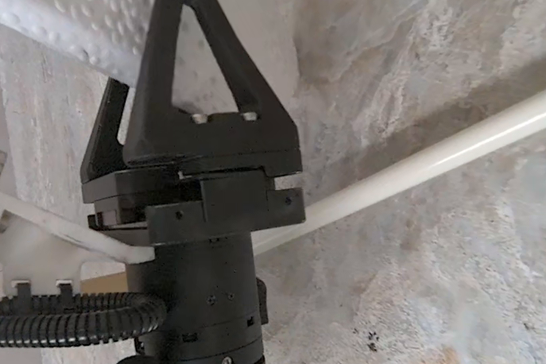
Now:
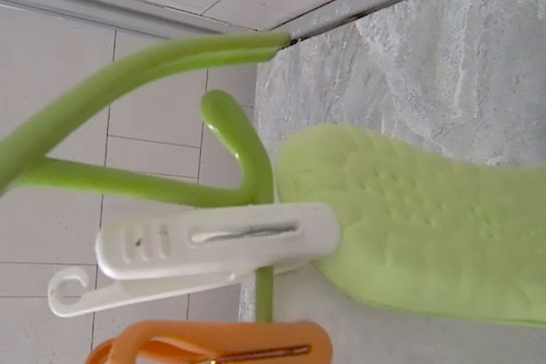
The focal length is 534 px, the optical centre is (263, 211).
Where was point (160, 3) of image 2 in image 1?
out of view
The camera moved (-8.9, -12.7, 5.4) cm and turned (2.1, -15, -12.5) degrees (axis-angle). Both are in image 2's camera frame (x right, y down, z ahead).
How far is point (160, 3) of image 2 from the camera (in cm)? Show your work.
Match in image 1: out of view, so can't triangulate
Depth ≈ 63.1 cm
